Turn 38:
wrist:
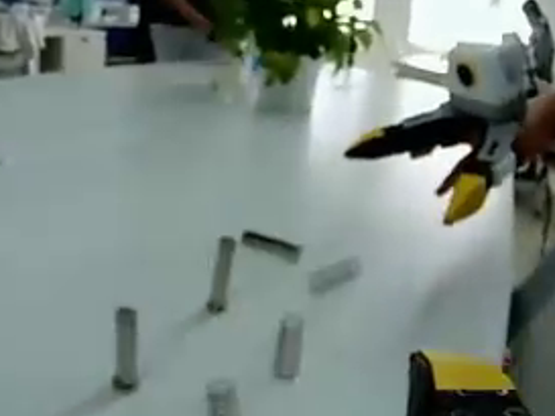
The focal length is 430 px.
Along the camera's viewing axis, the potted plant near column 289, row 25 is 86.8cm out.
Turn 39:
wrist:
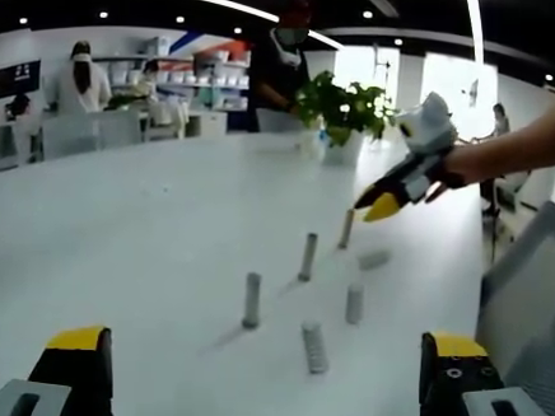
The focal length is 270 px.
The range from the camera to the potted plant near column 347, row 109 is 86.7cm.
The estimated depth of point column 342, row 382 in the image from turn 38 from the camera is 26.7cm.
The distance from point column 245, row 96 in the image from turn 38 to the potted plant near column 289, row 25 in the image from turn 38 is 21.5cm.
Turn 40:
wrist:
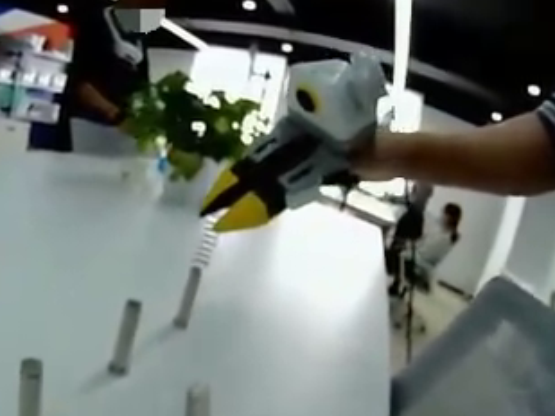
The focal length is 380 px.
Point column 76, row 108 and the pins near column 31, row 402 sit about 148.4cm from each other.
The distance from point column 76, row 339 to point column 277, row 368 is 18.3cm.
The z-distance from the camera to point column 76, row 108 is 135.4cm.
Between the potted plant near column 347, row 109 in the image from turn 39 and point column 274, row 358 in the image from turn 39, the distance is 84.6cm.
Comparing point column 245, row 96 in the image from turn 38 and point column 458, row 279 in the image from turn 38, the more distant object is point column 245, row 96 in the image from turn 38.
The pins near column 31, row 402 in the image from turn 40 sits 13.8cm from the camera.
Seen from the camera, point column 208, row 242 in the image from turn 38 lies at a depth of 39.8cm.
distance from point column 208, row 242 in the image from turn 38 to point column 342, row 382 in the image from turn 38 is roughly 19.0cm
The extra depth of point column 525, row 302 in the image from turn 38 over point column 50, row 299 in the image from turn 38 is 10.1cm.
